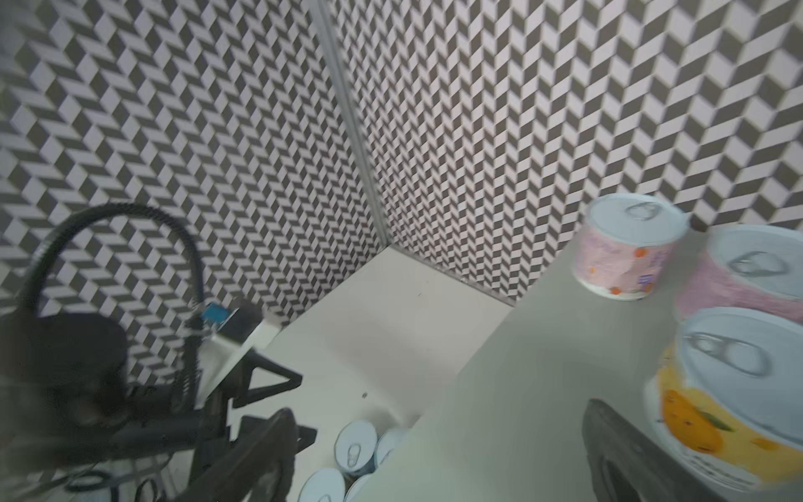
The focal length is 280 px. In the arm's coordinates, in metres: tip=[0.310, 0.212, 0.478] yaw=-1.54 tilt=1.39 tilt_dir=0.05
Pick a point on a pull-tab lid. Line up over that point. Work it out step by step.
Pull-tab lid: pixel (740, 347)
Where the gripper would land: below the picture
Gap right in the picture ≈ 0.165 m
Gap up in the picture ≈ 0.050 m
Picture right, in the arm's axes = (cos(yaw), sin(yaw)) = (cos(-1.54), sin(-1.54)) = (0.031, -1.000)
Picture up, in the arm's axes = (-sin(yaw), cos(yaw)) = (1.000, 0.031)
Move = gap right × picture right + gap up × picture up = 0.165 × (0.031, -1.000) + 0.050 × (1.000, 0.031) = (0.055, -0.163) m
New position = tip + move = (0.310, 0.212) + (0.055, -0.163) = (0.365, 0.049) m
Length of the move = √(0.055² + (-0.163)²) = 0.172 m
Lined up to begin with (within 0.02 m)? 0.172 ≥ 0.02, so no
